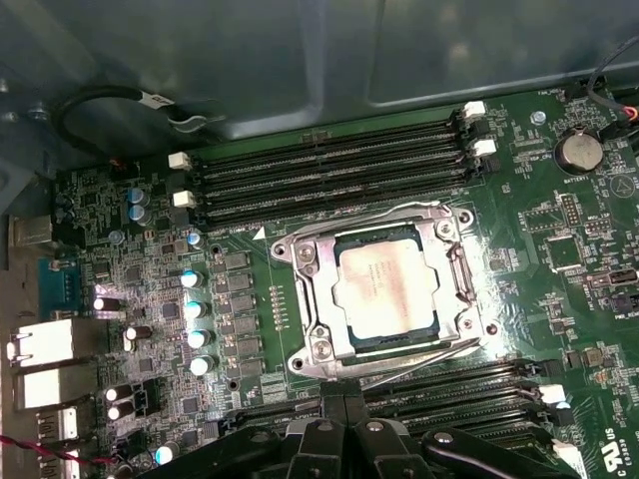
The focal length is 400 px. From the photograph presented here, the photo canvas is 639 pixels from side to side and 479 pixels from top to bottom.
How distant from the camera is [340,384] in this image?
15.0 cm

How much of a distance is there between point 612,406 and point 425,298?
0.328 ft

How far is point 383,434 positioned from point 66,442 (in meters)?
0.15

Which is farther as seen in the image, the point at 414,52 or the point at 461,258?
the point at 461,258

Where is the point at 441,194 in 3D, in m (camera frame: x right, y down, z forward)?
(0.063, -0.025, 0.202)

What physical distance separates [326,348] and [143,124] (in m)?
0.14

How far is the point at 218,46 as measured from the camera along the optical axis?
0.15m

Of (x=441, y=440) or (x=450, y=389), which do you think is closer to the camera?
(x=441, y=440)

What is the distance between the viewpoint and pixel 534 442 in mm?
171

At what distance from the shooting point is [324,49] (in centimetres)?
15.7

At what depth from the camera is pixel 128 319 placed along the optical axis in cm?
19.5

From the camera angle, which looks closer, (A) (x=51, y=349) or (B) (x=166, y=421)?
(A) (x=51, y=349)

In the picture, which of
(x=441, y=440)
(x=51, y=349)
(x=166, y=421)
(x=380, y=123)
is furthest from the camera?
(x=380, y=123)

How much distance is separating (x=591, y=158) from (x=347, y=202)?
125 millimetres

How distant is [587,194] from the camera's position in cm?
20.2

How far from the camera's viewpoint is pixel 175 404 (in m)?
0.19

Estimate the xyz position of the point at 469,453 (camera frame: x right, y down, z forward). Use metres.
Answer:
(0.037, 0.051, 0.096)

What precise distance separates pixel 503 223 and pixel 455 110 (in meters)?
0.06

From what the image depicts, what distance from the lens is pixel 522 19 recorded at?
158mm

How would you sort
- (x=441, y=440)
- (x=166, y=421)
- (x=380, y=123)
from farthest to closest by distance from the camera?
1. (x=380, y=123)
2. (x=166, y=421)
3. (x=441, y=440)

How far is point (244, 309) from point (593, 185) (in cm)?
18.9

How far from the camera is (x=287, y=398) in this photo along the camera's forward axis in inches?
7.31

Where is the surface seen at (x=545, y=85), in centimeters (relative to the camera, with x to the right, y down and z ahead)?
(12.3, -8.5, 21.1)
